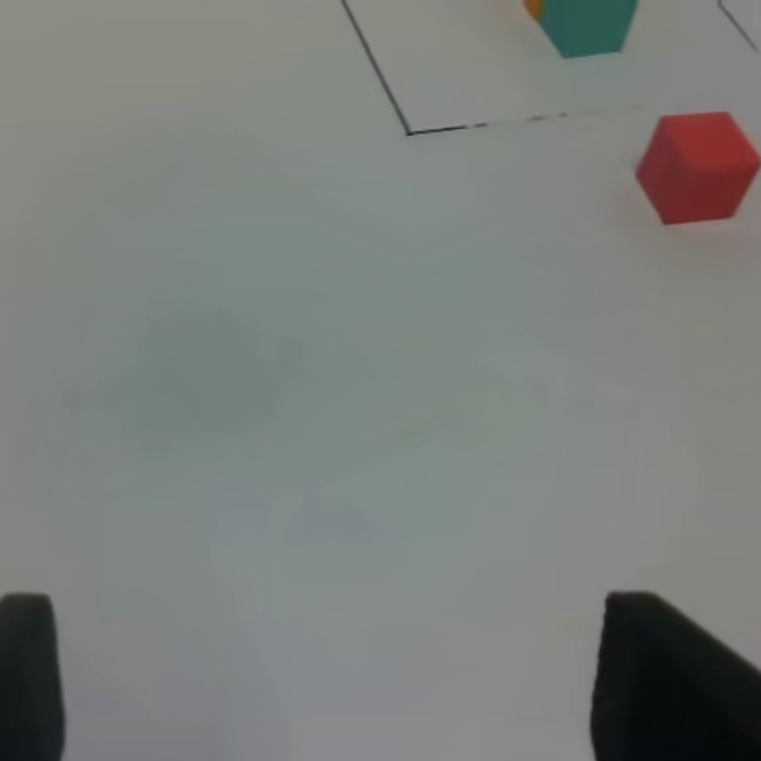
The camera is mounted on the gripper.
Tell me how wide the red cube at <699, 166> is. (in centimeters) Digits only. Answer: 5.9
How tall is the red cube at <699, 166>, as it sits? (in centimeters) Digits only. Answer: 3.9
